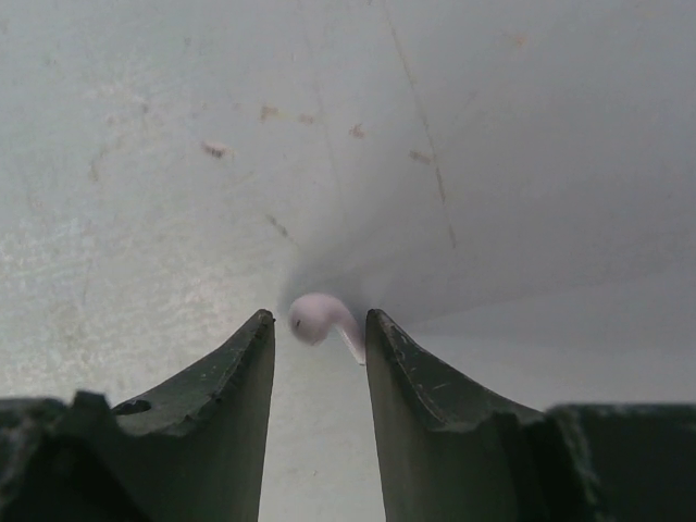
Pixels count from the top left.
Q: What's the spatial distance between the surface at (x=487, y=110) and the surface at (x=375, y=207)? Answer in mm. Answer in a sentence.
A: That's roughly 40mm.
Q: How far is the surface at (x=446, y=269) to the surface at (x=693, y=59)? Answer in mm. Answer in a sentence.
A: It comes to 78mm.
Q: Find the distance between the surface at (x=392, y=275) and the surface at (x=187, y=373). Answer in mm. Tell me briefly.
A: Straight line: 71mm.
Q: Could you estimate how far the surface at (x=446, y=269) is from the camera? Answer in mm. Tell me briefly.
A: Approximately 141mm.
